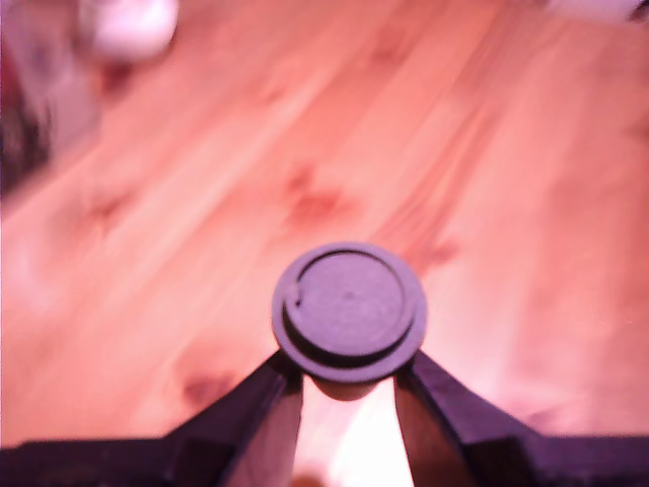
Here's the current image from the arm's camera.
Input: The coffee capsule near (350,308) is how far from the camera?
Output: 0.100 m
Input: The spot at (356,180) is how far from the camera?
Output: 0.321 m
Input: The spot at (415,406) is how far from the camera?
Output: 0.100 m
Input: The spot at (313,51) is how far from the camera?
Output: 0.431 m
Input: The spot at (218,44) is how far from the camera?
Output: 0.440 m
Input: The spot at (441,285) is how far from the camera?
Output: 0.265 m
